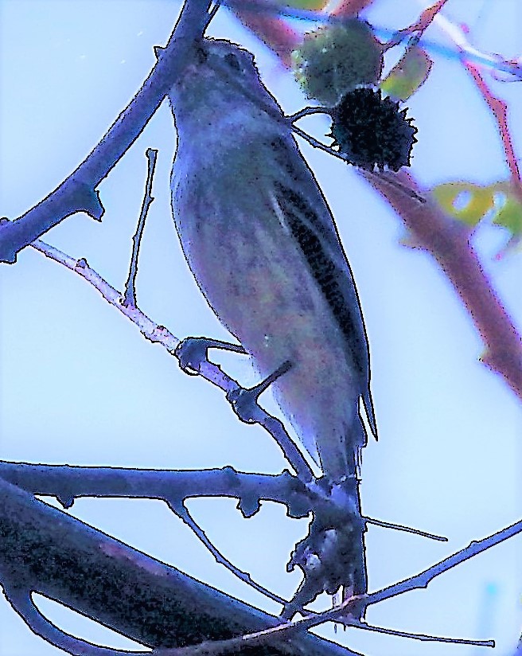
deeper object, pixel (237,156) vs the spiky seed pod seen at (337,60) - Pixel (237,156)
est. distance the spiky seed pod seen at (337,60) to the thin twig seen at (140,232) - 6.8 cm
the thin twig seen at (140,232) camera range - 34.1 cm
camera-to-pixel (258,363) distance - 40.3 cm
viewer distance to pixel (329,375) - 41.1 cm
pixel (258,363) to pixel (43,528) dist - 16.5 cm
